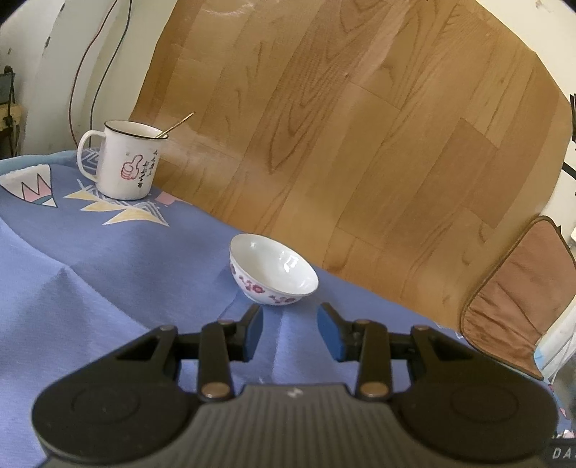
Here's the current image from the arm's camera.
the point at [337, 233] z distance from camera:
0.421 metres
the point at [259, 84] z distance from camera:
0.344 metres
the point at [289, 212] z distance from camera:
0.410 metres
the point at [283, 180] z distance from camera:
0.403 metres
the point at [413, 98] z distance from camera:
0.326 metres
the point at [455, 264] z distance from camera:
0.432 metres
